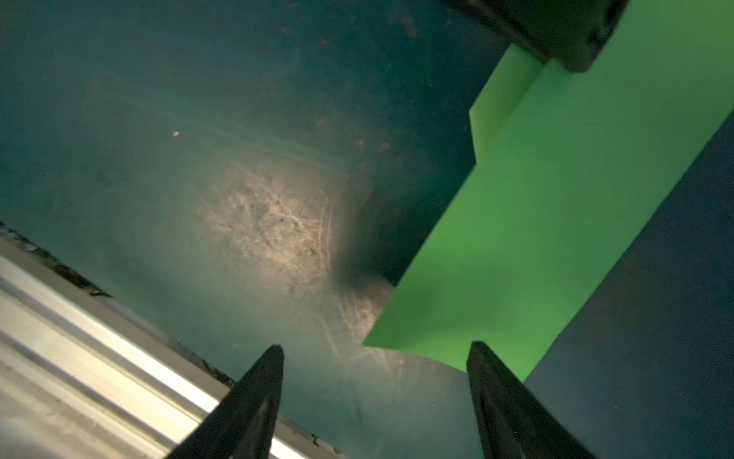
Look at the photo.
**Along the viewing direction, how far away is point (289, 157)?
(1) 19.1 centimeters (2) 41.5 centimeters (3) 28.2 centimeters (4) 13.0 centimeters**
(4)

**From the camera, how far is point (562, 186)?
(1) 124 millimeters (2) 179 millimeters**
(1)

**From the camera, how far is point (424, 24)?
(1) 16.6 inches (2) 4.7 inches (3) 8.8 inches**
(2)

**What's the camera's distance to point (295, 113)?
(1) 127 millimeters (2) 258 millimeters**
(1)

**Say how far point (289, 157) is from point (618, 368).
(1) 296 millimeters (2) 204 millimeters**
(2)

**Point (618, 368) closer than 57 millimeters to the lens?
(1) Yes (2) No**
(2)

